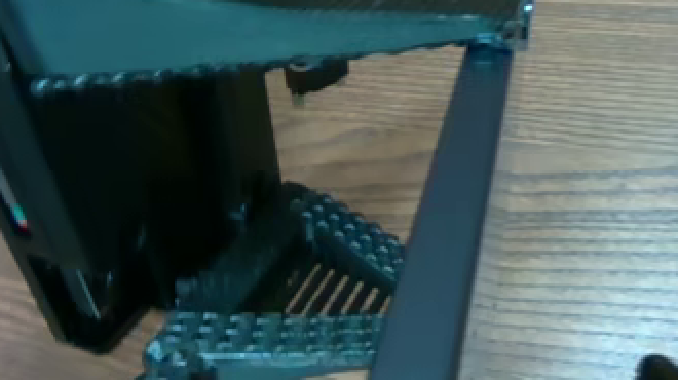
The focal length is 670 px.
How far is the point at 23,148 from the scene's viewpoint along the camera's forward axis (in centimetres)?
12.7

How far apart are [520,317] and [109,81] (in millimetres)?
253

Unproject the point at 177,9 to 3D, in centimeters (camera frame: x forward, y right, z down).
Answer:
(10.2, -2.4, -2.7)

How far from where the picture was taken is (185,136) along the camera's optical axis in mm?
170

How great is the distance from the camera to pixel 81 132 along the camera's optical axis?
0.133 meters

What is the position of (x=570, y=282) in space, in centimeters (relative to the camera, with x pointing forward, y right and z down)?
(31.6, 11.3, 4.5)

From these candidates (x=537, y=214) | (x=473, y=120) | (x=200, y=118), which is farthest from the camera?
(x=537, y=214)

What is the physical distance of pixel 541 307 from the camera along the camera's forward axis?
31.8 cm

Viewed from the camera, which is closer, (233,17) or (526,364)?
(233,17)

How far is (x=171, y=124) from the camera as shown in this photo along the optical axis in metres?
0.163

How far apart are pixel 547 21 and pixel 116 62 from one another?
31.6 cm

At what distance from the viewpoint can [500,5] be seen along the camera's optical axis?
10.0 cm

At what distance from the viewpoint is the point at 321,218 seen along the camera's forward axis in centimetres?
19.6

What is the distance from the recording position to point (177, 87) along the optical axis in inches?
6.34

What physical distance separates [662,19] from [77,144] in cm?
32.8

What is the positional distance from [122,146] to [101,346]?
5.7 centimetres

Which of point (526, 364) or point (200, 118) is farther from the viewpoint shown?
point (526, 364)

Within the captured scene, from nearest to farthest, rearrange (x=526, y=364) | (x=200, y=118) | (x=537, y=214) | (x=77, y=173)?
(x=77, y=173)
(x=200, y=118)
(x=526, y=364)
(x=537, y=214)

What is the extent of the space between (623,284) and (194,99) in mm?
232

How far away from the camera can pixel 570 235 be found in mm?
325

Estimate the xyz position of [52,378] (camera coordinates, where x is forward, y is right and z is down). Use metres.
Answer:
(0.394, -0.153, 0.102)

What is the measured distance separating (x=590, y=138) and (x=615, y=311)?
0.091m

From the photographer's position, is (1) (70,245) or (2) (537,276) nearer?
(1) (70,245)
